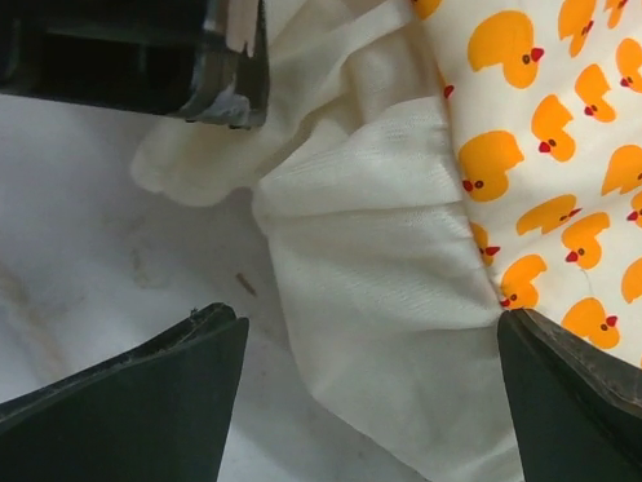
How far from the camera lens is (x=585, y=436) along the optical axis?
8.5cm

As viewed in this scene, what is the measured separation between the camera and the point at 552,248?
133 mm

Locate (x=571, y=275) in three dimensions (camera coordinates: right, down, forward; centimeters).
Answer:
(6.3, 0.9, 13.6)

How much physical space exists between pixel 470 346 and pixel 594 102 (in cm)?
6.7

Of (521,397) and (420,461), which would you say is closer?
(521,397)

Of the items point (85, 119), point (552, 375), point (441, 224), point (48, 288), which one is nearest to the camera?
point (552, 375)

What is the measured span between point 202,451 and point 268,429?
108mm

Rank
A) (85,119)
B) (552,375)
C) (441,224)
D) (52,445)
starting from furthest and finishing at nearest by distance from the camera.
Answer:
(85,119) > (441,224) > (552,375) > (52,445)

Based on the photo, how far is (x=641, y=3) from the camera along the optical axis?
0.140m

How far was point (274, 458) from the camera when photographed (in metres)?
0.223

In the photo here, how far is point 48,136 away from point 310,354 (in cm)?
14.3

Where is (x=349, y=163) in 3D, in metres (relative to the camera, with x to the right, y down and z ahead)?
(0.006, -0.017, 0.122)

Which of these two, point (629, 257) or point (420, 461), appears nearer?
point (629, 257)

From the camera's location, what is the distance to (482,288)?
127mm

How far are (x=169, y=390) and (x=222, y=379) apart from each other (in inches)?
1.31

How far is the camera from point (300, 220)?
13.7cm

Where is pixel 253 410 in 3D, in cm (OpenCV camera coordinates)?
(-2.6, 6.7, 22.6)

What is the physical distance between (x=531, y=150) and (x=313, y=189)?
49mm

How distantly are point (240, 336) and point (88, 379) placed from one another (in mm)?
63

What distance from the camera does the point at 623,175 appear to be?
0.406 feet

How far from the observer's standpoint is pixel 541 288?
0.435 feet

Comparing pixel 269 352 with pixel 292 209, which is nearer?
pixel 292 209

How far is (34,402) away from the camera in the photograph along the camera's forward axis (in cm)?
8.7
